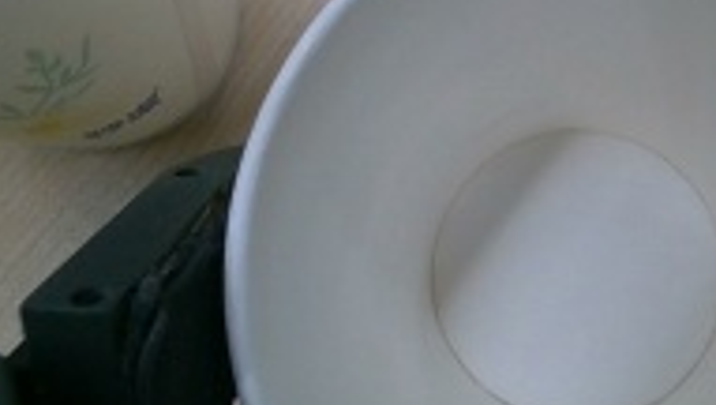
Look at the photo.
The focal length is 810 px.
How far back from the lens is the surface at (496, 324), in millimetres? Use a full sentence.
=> The camera is separated from the surface at (496, 324) by 139 millimeters.
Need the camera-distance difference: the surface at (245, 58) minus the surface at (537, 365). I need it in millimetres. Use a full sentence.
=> Relative to the surface at (537, 365), the surface at (245, 58) is further back by 27 millimeters.
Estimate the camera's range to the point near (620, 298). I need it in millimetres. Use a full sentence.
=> The estimated depth of the point near (620, 298) from the camera is 135 millimeters.
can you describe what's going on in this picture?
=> a close-up looks down into an empty, pale round container that fills most of the right side. a dark gripper part sits at the lower left, and part of another pale container with a plant design shows at the top left. everything is over a light wood-look surface.
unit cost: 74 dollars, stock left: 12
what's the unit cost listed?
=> the unit cost is 74 dollars.
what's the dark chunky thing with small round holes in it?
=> it looks like part of the robot's gripper.
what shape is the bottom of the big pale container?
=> it's round, like a circle.
